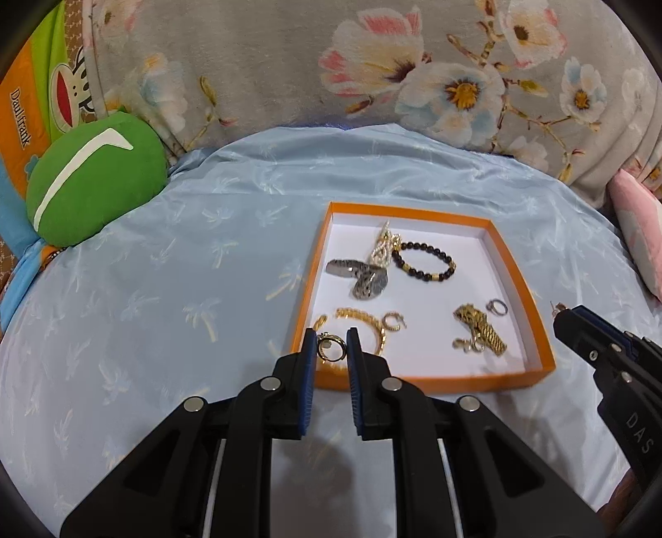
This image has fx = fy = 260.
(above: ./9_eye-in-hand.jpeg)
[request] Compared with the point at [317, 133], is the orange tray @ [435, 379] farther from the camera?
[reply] Nope
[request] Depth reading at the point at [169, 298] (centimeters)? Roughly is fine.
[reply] Approximately 22 cm.
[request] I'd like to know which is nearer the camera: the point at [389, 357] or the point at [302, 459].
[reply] The point at [302, 459], it seems.
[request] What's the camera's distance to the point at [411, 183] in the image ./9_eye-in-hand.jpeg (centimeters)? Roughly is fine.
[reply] It's roughly 36 cm from the lens.
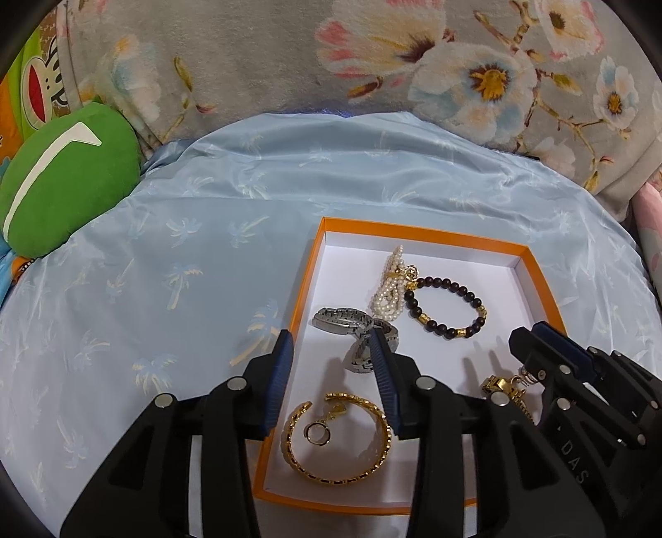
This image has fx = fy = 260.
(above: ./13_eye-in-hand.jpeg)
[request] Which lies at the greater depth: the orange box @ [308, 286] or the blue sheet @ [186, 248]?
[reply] The blue sheet is the more distant one.
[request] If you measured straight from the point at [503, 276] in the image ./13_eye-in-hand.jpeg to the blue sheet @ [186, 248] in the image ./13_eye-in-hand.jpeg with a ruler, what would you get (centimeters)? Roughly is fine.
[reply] Looks like 32 cm.
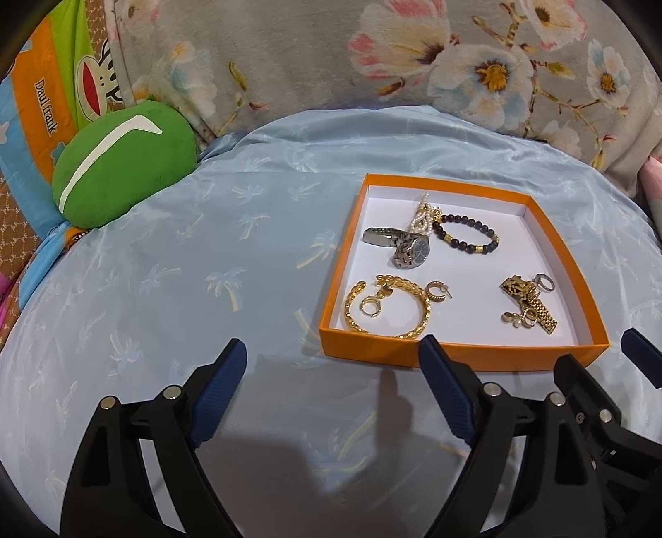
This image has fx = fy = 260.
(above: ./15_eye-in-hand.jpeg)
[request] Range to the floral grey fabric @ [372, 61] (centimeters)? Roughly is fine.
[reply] 33 cm.
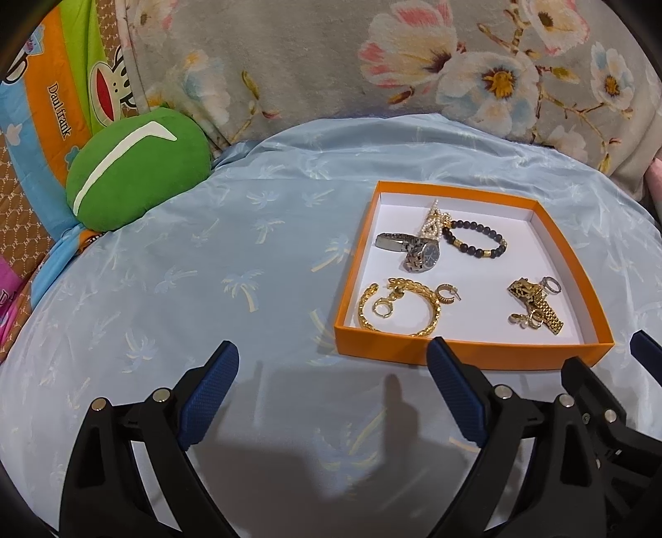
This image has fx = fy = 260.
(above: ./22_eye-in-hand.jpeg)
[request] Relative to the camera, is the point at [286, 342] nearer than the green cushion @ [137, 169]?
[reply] Yep
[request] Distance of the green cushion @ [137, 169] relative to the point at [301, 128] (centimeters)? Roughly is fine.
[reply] Straight line: 33 cm.
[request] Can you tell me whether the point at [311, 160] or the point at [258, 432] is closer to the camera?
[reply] Looks like the point at [258, 432].
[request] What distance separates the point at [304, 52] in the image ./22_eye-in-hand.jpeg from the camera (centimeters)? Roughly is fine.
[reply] 33 cm or so.
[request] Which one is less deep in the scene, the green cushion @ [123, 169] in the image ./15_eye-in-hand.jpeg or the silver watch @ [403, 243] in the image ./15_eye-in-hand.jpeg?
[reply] The silver watch is nearer the lens.
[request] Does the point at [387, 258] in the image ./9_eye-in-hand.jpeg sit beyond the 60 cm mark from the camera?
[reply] Nope
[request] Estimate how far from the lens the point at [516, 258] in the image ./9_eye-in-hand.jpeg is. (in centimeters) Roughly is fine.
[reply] Maybe 27 cm.
